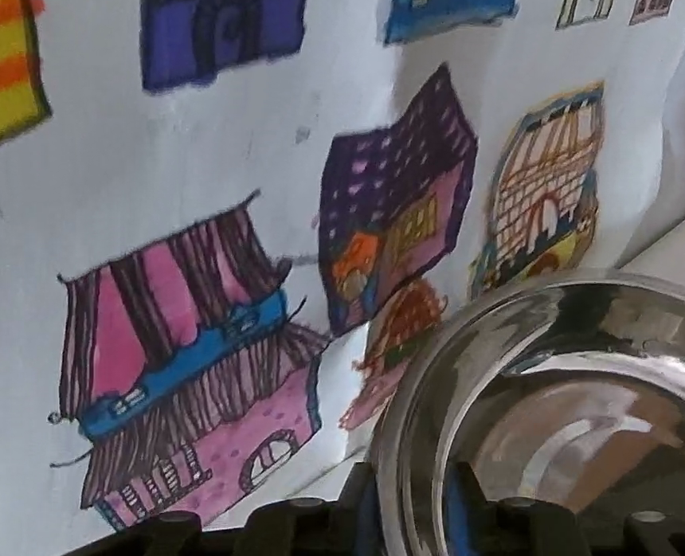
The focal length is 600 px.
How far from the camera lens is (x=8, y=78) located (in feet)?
0.251

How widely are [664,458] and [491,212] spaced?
0.100 meters

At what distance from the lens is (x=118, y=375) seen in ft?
0.402

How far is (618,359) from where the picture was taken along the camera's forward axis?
0.603ft

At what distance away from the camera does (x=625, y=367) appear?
18.3 cm

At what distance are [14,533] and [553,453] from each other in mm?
158

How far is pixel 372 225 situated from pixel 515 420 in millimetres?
78

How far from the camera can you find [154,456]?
0.475 feet

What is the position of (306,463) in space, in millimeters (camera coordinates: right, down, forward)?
(-13, 63, 197)

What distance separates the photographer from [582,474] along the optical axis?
169mm

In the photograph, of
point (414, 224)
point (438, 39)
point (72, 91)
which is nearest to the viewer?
point (72, 91)

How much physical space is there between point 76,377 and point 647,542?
0.111m

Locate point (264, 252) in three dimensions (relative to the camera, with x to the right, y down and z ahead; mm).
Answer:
(-17, -6, 132)

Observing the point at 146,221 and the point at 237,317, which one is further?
the point at 237,317

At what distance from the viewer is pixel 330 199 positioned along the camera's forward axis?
0.447 ft

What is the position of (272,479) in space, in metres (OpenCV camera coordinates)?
(-0.024, 0.067, 0.190)

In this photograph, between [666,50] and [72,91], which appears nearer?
[72,91]

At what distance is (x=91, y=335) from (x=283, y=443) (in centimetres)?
8.7

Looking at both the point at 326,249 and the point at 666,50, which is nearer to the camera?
the point at 326,249

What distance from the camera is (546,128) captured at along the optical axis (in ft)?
0.615

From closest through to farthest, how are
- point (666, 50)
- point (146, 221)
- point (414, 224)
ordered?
1. point (146, 221)
2. point (414, 224)
3. point (666, 50)

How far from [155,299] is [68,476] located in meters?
0.052

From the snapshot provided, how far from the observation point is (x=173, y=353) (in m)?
0.130
